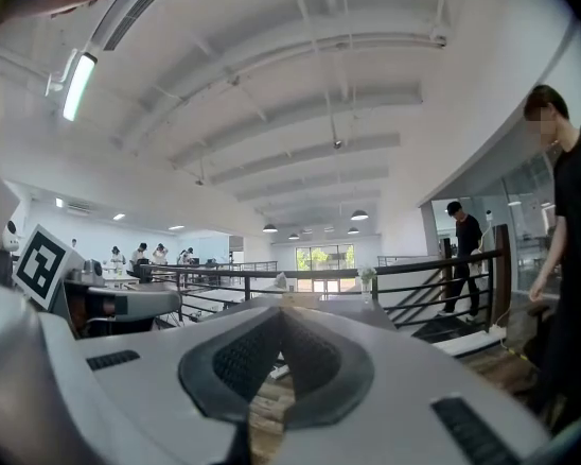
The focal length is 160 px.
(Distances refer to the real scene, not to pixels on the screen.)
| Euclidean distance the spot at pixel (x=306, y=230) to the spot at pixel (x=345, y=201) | 1.91 m |
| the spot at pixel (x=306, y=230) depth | 6.39 m |
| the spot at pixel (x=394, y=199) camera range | 4.49 m |
